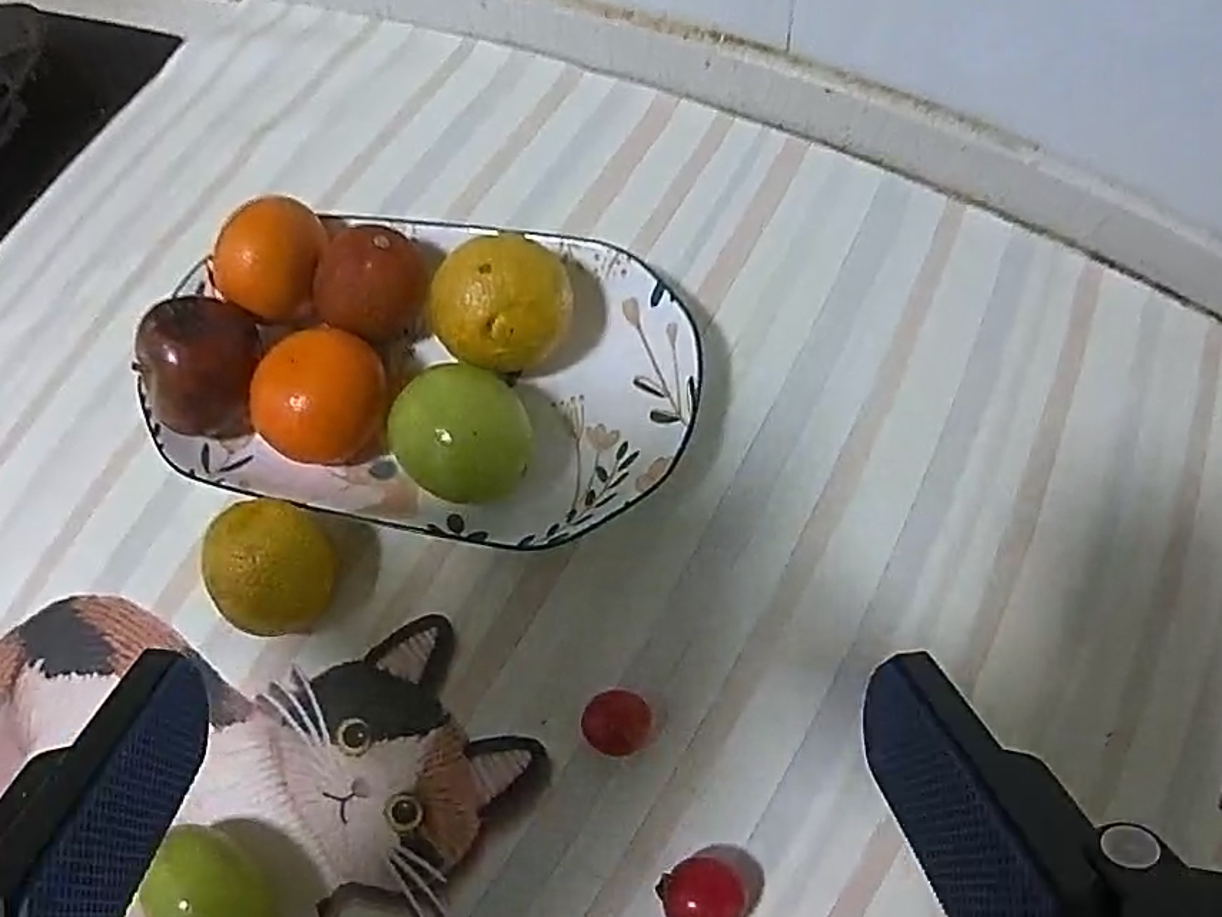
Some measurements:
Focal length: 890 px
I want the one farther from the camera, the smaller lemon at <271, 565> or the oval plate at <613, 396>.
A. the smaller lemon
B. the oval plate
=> B.
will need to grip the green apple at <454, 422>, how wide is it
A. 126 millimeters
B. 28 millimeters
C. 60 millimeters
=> C.
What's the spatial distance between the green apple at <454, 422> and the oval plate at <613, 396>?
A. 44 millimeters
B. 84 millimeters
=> B.
